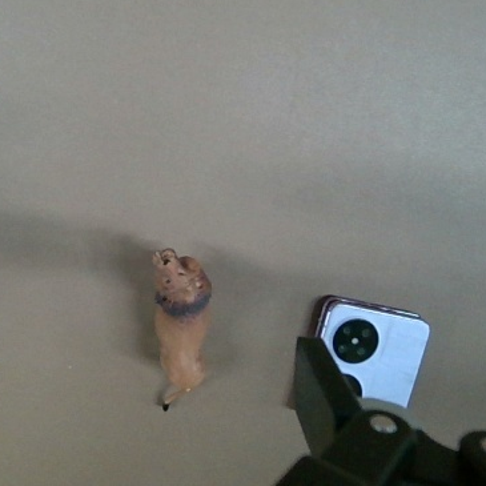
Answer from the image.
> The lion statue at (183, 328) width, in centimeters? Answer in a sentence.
In reality, the lion statue at (183, 328) is 3 cm wide.
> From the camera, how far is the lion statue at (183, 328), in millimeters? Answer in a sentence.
The lion statue at (183, 328) sits 292 mm from the camera.
